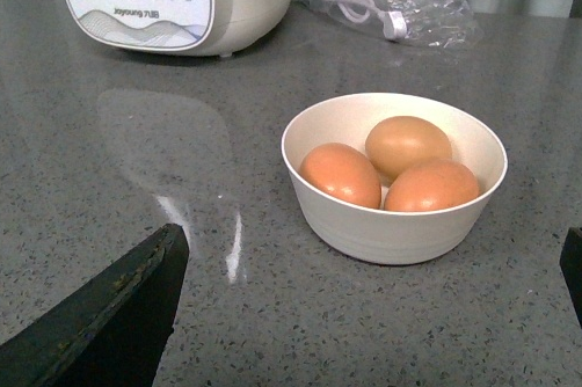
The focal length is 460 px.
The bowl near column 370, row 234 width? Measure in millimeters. Around 105 mm across.
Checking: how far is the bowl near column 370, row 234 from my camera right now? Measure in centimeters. That's 21.8 cm.
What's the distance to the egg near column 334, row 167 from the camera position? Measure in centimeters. Roughly 24.0 cm from the viewpoint.
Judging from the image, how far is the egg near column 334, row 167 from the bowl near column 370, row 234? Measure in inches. The distance is about 1.6 in.
